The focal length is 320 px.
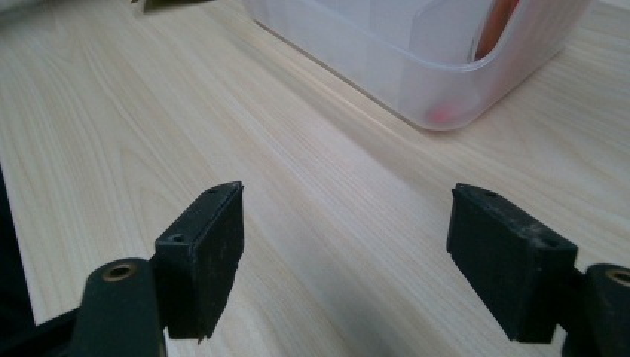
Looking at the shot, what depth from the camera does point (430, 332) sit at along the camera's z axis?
0.411 feet

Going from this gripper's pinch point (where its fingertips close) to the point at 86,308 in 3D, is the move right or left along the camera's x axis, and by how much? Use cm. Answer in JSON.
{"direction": "left", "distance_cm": 4.7}

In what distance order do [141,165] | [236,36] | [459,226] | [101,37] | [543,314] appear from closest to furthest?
[543,314], [459,226], [141,165], [236,36], [101,37]

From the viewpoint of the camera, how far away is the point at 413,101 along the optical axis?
0.16 metres

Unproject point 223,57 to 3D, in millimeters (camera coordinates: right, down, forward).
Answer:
(-71, -94, 251)

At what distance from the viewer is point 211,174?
0.18 meters

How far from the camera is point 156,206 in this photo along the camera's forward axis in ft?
0.58

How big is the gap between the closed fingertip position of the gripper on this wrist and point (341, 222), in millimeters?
47

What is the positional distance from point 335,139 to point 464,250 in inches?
4.37

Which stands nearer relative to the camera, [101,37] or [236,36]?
[236,36]

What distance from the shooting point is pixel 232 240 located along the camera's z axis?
8.8 cm

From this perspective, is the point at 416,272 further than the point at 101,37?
No

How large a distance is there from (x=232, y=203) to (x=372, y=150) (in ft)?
0.36

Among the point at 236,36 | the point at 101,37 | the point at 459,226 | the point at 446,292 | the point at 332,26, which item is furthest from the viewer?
the point at 101,37

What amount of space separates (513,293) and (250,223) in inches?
4.74

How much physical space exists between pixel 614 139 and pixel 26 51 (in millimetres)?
456

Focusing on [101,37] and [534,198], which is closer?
[534,198]

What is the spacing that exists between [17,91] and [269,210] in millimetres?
258

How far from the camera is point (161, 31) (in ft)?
0.94

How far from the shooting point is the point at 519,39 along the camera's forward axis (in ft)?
0.43

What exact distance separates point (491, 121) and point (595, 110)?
55 mm

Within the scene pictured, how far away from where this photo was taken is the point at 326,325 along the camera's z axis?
0.13 metres

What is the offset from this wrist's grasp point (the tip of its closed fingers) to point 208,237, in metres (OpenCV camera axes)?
(-0.032, 0.007, -0.041)

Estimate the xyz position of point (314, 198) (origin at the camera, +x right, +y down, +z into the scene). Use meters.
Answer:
(0.000, 0.010, 0.167)

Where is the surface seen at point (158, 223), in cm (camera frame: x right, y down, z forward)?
(-8.3, 2.4, 17.1)

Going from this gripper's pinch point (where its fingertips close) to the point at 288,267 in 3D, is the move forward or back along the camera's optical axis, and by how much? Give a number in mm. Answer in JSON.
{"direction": "forward", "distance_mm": 35}

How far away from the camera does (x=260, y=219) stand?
16.4 cm
